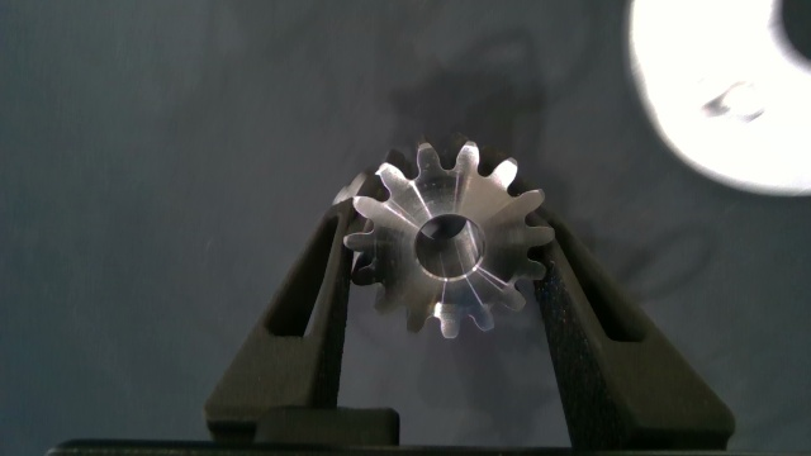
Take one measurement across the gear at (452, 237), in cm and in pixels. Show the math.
Actual span ≈ 4.6 cm
Opposite edges: (371, 278), (541, 193)
Span in pixels = √((541 - 371)² + (278 - 193)²) = 190 px
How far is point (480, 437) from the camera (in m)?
0.225
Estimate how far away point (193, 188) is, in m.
0.198
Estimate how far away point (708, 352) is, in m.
0.197
